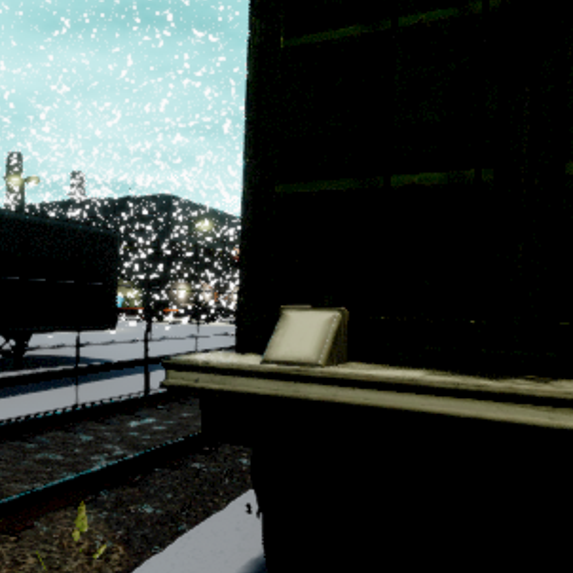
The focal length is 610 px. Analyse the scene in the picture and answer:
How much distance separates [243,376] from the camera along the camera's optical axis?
2.59 metres

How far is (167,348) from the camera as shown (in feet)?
73.6

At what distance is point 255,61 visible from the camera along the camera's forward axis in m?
3.12

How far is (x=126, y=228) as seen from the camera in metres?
74.6

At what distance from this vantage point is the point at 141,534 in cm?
439

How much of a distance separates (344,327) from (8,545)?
112 inches

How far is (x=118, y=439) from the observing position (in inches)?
284

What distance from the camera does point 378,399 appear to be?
7.85 ft

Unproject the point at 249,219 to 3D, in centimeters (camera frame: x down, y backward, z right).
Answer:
(-33, -309, -21)

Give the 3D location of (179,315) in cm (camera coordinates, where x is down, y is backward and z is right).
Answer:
(319, -6261, -1169)

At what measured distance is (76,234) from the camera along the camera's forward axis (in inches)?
601

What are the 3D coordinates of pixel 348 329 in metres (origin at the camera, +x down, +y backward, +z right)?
(0.21, -2.93, 0.26)

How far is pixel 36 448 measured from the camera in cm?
645
